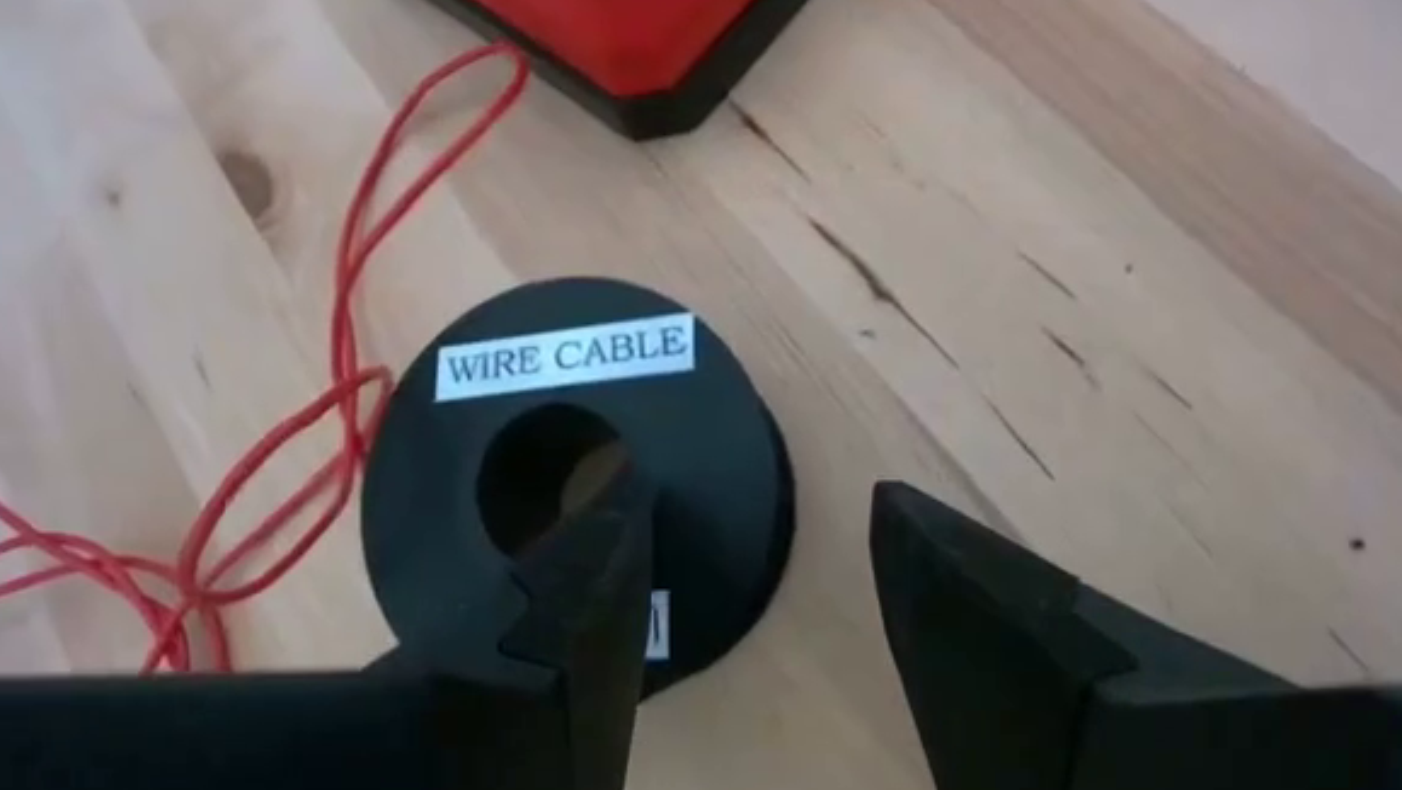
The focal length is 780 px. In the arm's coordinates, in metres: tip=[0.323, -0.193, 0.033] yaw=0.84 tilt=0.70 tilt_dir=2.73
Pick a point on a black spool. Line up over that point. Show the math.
Black spool: pixel (492, 427)
Spot straight below the gripper: (775, 510)
Offset right in the image ≈ -0.045 m
Offset up in the image ≈ 0.014 m
Image right, in the arm's axes = (cos(yaw), sin(yaw)) = (cos(0.84), sin(0.84)) = (0.667, 0.745)
Image up, in the arm's axes = (-sin(yaw), cos(yaw)) = (-0.745, 0.667)
Move = offset right * image right + offset up * image up = -0.045 * (0.667, 0.745) + 0.014 * (-0.745, 0.667) = (-0.040, -0.024) m
Target = tip + move = (0.323, -0.193) + (-0.040, -0.024) = (0.283, -0.217) m
Distance to move = sqrt((-0.040)^2 + (-0.024)^2) = 0.047 m
Lined up already (within 0.02 m)? 0.047 >= 0.02, so no
